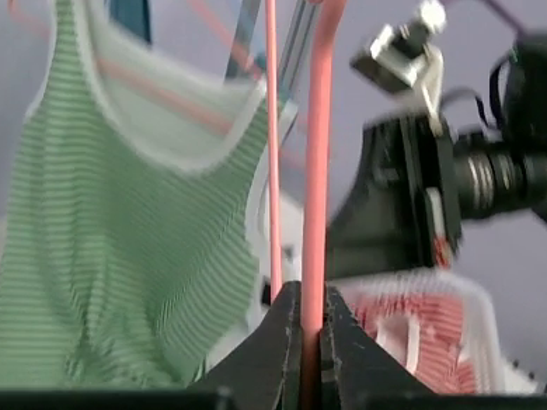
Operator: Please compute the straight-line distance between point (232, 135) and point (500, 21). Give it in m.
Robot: ~0.523 m
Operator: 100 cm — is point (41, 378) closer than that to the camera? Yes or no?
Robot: Yes
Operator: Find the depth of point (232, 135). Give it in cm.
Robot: It's roughly 52.0 cm from the lens.
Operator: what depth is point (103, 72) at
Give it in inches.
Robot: 23.0 in from the camera.
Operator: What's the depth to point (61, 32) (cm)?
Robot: Roughly 57.5 cm.
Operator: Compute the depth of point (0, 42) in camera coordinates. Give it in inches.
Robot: Looks like 27.0 in.
